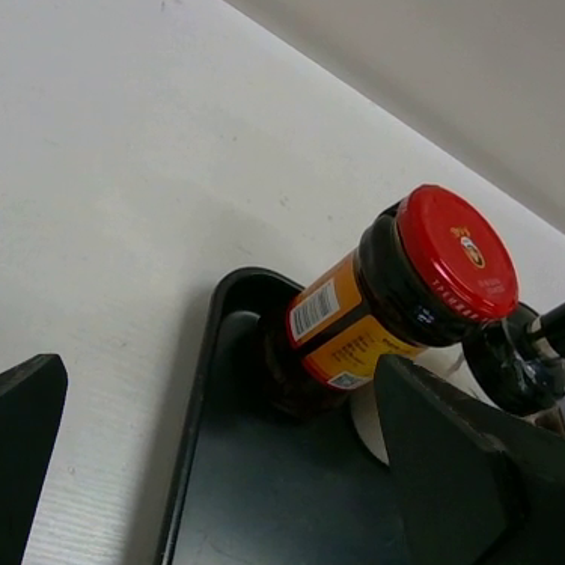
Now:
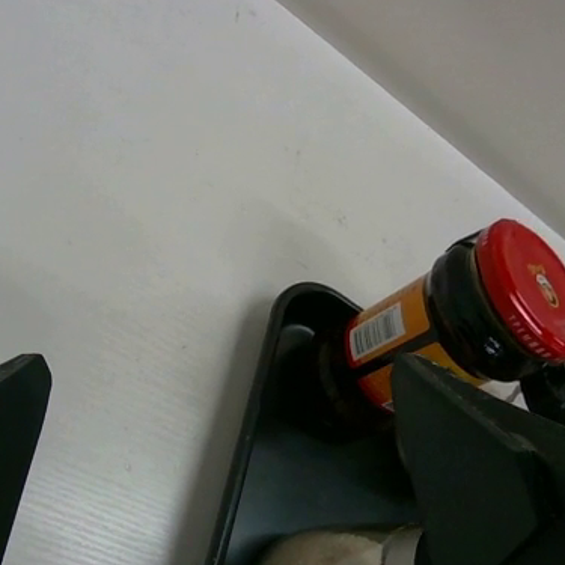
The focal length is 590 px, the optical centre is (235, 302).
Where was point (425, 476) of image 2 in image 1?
on the gripper
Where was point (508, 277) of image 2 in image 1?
[430, 244]
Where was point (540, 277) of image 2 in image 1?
[464, 240]
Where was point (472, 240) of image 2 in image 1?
[396, 209]
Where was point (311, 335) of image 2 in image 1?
[256, 319]
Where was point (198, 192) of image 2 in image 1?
[130, 186]
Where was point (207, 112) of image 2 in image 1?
[135, 105]
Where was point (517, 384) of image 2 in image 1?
[460, 350]
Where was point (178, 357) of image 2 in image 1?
[118, 355]
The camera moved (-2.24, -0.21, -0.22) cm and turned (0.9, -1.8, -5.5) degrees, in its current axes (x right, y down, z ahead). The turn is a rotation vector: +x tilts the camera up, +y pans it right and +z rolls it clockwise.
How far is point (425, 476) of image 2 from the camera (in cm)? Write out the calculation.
Same point in image 1: it moves with the camera, so can't triangulate
Estimated depth ≈ 12.3 cm
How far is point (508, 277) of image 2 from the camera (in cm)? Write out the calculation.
Same point in image 1: (430, 244)
Lens distortion: small
Without the rotation = (430, 244) rotated by (-0.9, 1.8, 5.5) degrees = (455, 273)
Parallax in x = 455 − 508 = -53 px
Pixels from centre = 455 − 235 = 220 px
Depth = (focal length × move right − pixels from centre × move ahead) ÷ parallax = (590 × (-2.24) − 220 × (-0.22)) ÷ (-53) = (-1321.6 − (-48.4)) ÷ (-53) = -1273.2 ÷ (-53) = 24.0 cm
